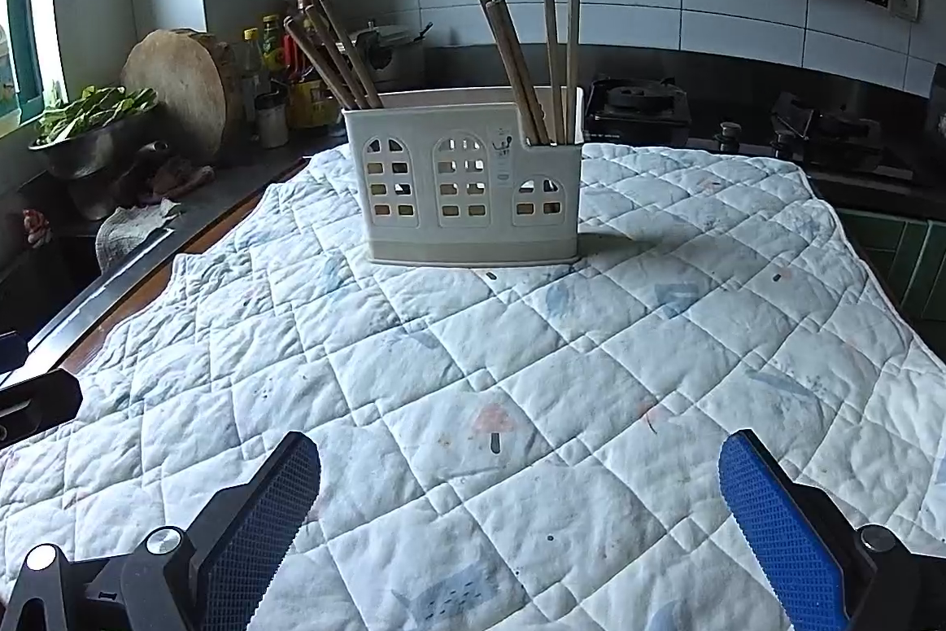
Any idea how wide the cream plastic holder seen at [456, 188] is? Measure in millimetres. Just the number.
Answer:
184
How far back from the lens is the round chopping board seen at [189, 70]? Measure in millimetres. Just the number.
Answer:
692
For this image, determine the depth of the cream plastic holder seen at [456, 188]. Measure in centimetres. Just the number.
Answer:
39.5
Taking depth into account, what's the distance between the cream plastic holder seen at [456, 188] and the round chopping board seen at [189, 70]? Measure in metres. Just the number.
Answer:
0.689
